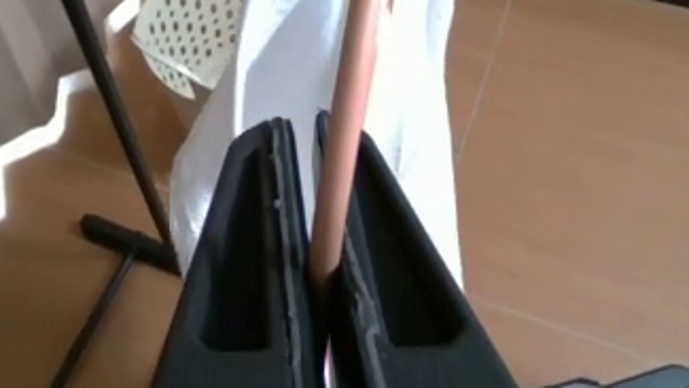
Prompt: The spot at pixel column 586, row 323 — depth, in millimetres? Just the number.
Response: 1172

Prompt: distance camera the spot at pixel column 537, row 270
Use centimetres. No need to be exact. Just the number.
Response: 122

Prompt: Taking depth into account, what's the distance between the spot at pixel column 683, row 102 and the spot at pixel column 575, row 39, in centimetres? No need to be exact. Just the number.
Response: 23

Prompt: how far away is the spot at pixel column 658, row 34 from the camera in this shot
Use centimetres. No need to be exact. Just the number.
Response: 147

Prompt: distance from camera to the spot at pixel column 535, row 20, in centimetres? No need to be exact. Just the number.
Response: 150

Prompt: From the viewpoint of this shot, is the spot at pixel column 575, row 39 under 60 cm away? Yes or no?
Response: no

